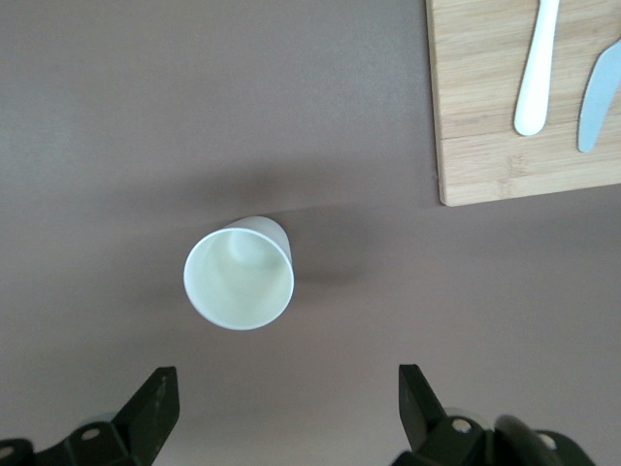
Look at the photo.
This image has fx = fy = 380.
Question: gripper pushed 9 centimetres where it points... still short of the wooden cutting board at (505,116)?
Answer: Yes.

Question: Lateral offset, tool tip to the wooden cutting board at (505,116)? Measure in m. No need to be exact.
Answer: Should be 0.16 metres right.

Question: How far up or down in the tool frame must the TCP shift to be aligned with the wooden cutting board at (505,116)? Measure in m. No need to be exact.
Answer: Move 0.14 metres up.

